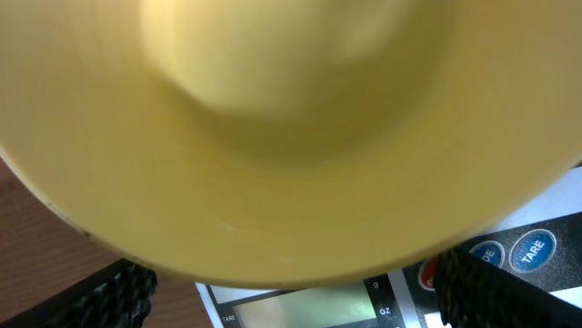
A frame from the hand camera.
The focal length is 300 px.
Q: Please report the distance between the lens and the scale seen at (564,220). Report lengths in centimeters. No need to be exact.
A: 9 centimetres.
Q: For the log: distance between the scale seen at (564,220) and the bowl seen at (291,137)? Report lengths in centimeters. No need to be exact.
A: 9 centimetres.
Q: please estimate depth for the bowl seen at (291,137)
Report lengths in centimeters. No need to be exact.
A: 9 centimetres.
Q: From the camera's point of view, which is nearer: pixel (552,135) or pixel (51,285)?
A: Pixel (552,135).
